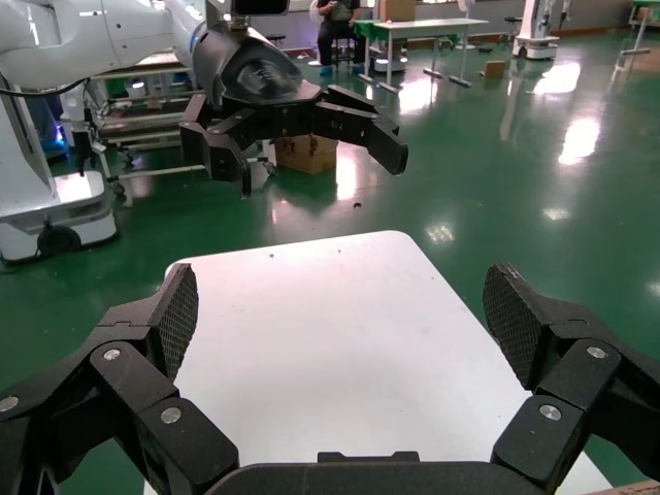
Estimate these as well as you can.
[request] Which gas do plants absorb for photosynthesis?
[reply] Plants absorb carbon dioxide for photosynthesis.
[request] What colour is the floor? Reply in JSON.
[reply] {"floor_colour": "green"}
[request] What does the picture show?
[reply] A robot's open black gripper is over an empty white tabletop, with another robot arm and a workshop-like room behind it.
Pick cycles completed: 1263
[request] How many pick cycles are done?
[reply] 1263 pick cycles have been completed.
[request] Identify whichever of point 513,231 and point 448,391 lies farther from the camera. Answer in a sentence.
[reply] Point 513,231 is the more distant one.
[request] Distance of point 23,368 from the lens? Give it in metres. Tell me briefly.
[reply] Somewhere near 1.35 metres.
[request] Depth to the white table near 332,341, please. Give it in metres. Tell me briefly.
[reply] About 0.74 metres.
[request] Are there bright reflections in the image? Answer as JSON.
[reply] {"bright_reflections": true}
